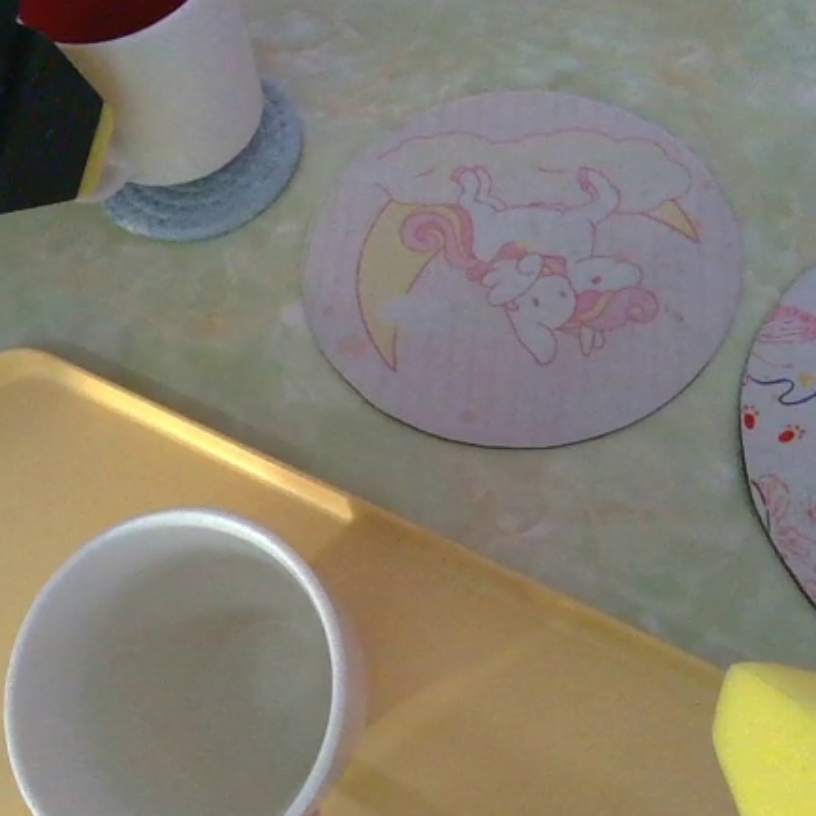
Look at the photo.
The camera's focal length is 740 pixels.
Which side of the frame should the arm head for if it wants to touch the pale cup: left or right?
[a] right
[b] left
b
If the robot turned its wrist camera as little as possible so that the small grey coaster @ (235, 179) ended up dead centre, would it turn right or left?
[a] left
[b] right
a
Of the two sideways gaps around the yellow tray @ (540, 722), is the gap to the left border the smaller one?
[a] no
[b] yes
a
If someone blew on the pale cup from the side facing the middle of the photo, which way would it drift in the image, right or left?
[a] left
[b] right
a
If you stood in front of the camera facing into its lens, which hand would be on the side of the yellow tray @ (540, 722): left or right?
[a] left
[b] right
a
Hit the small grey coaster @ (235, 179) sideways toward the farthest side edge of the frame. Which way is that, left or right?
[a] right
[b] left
a
